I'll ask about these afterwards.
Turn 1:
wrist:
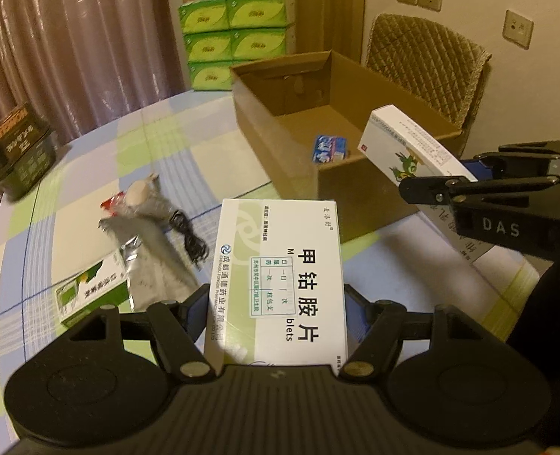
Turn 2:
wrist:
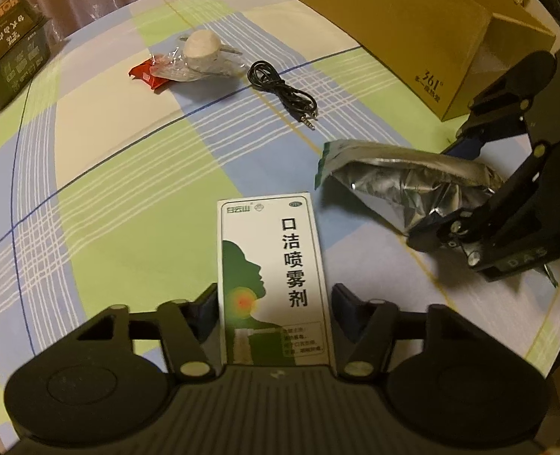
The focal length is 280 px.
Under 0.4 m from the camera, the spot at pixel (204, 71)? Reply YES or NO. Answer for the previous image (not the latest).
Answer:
NO.
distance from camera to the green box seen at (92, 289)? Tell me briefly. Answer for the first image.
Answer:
0.264 m, roughly.
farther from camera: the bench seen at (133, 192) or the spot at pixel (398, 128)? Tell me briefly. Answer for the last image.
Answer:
The spot at pixel (398, 128) is further away.
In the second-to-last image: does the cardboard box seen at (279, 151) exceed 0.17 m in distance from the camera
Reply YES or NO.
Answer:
YES.
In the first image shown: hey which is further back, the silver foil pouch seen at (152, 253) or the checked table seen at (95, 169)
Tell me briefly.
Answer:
The checked table is further away.
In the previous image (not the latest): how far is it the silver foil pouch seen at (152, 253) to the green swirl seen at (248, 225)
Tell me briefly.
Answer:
Somewhere around 0.164 m.
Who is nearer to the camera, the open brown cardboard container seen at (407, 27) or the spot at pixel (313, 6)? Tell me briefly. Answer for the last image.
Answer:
The open brown cardboard container seen at (407, 27) is nearer.
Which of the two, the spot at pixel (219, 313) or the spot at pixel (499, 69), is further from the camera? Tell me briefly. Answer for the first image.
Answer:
The spot at pixel (499, 69) is more distant.
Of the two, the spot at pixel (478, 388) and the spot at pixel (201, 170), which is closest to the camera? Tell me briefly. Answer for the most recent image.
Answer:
The spot at pixel (478, 388) is the nearer one.
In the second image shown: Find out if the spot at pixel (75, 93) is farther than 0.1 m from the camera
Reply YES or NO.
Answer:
YES.
